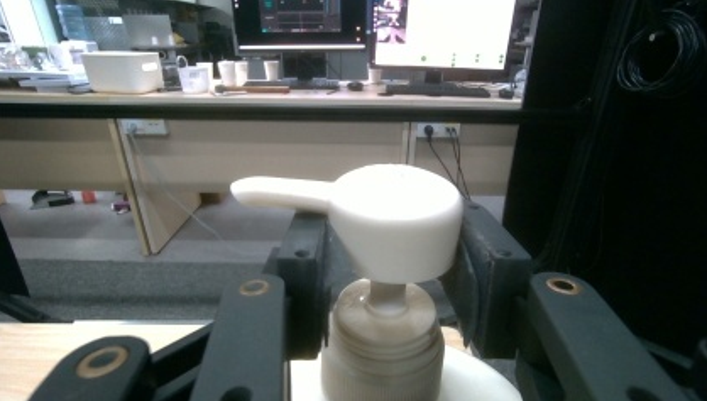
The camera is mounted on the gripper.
### Which is nearer to us in this shot, the spot at (296, 239) or the spot at (263, 24)?
spot at (296, 239)

### Which is nearer to us in this shot, the spot at (454, 212) or the spot at (437, 90)?
spot at (454, 212)

### Which is nearer to us in this shot, the spot at (315, 39) or the spot at (151, 58)?
spot at (151, 58)

### is the spot at (474, 65) further away than 0.82 m from cam
Yes

